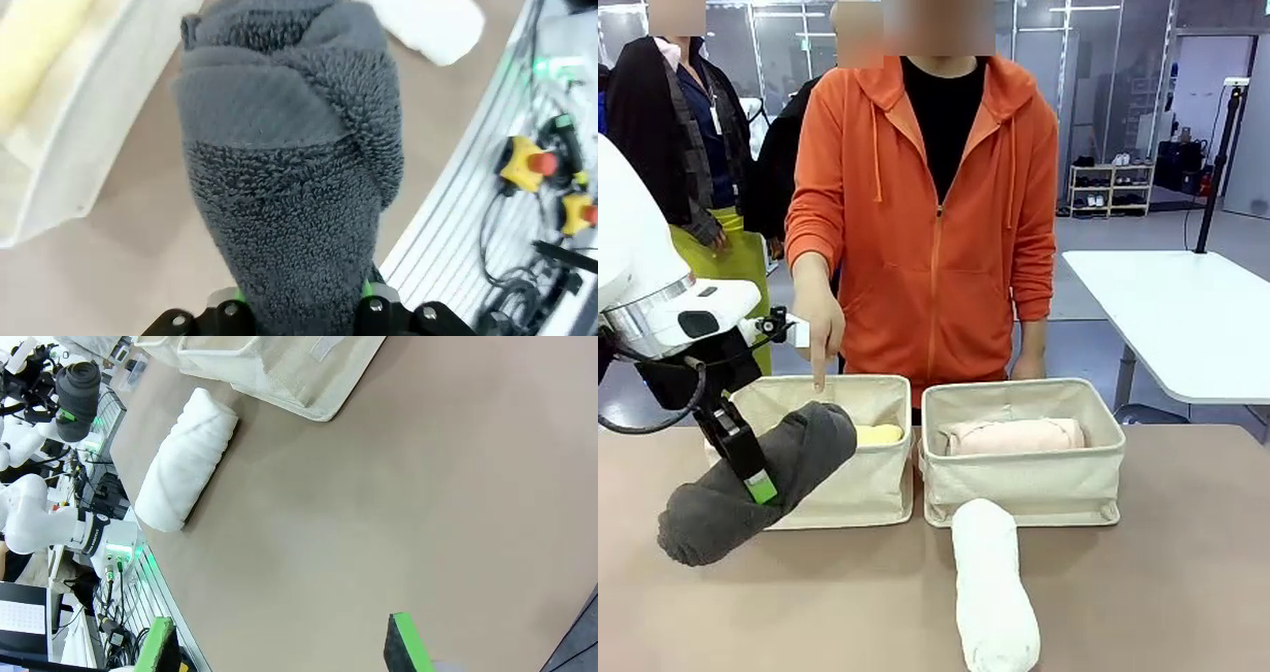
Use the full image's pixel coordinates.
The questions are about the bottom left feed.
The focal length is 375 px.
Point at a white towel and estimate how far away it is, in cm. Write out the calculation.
Pixel: (184, 461)
Endpoints: (158, 447), (211, 477)
Apparent size = √((211 − 158)² + (477 − 447)²) = 61 px
Real size ≈ 9.0 cm
Depth = focal length × real size ÷ apparent size = 375 × 9.0 ÷ 61 = 55.3 cm
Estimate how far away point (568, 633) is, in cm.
20.3
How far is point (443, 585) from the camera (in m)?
0.273
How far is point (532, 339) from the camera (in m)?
0.255
